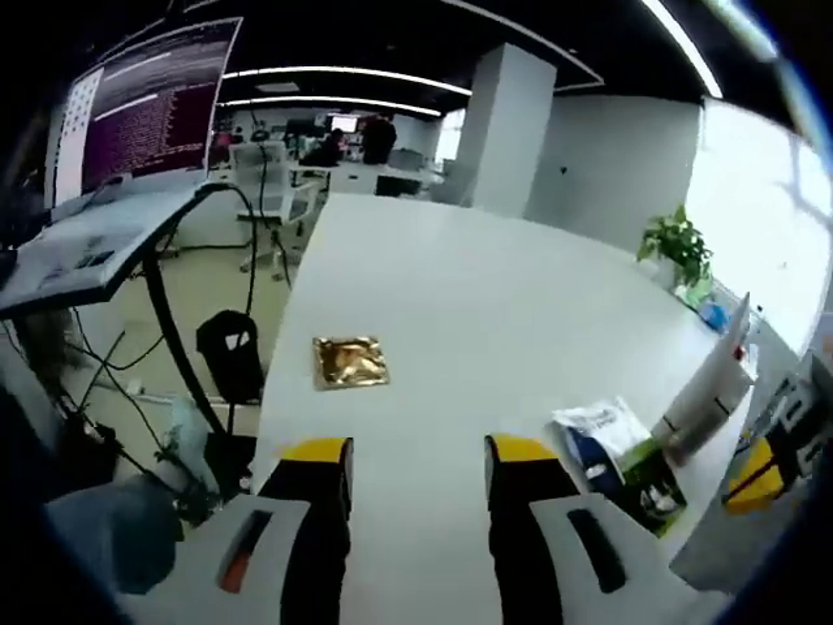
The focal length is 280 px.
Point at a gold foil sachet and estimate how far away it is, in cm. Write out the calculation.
Location: (349, 361)
Endpoints: (315, 363), (384, 360)
Size in the image = sqrt((384 - 315)**2 + (363 - 360)**2) = 69 px
Real size ~ 6.2 cm
Depth = focal length * real size / size in the image = 280 * 6.2 / 69 = 25.2 cm
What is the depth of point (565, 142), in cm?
288.7
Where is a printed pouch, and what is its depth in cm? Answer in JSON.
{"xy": [612, 443], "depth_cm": 18.4}
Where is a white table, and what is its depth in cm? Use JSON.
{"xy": [482, 298], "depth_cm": 38.6}
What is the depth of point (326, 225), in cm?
56.4
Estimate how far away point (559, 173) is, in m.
3.096
